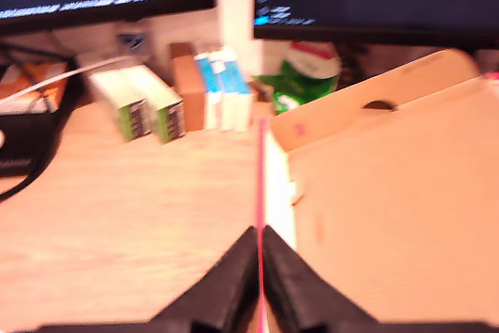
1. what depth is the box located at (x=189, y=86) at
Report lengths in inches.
The depth is 19.6 in.
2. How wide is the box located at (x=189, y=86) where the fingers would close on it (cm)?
About 3.3 cm.
